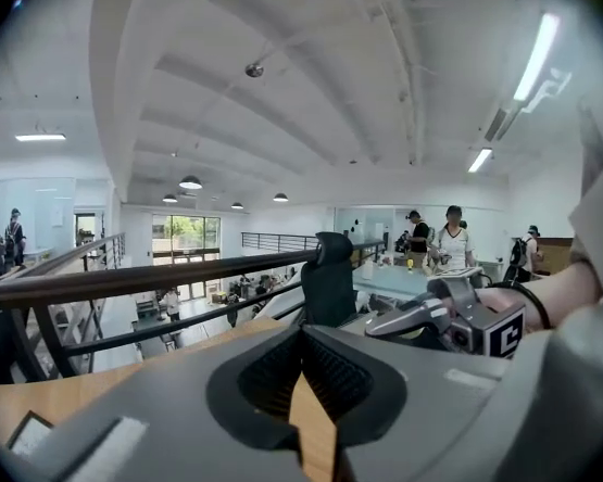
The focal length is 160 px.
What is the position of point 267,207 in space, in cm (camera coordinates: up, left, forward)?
(162.7, 164.2, 782.7)

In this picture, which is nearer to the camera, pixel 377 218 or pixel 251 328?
pixel 251 328

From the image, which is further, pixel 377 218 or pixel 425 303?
pixel 377 218

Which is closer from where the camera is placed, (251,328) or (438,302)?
(438,302)

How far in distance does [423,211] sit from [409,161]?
5.602 ft

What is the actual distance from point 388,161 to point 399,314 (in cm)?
618.9

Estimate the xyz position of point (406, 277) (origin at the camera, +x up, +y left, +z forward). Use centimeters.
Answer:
(-37.0, -108.9, 149.3)

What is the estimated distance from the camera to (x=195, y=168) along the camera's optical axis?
5085 millimetres

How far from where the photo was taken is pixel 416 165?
455.7 centimetres

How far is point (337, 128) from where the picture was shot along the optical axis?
3.80 meters

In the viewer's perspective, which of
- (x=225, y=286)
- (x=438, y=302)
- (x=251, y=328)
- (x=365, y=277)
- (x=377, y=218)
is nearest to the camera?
(x=438, y=302)

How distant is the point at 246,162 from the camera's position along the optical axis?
544.1cm

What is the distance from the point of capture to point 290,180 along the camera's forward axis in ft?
23.61

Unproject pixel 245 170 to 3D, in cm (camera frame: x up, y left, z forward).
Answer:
(275.2, 219.8, 596.4)

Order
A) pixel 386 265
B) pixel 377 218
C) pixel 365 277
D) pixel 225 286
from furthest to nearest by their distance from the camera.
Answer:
pixel 225 286 > pixel 377 218 > pixel 386 265 > pixel 365 277

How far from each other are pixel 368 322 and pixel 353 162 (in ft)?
14.52

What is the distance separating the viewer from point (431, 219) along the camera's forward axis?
443.1 cm

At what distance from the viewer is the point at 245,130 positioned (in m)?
3.83

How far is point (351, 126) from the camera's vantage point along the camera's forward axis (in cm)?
325.1

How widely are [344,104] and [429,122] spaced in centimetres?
194.4

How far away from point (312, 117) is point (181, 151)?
3.96 m

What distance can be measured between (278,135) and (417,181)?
460.9 centimetres

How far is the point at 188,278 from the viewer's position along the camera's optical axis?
1.734 ft
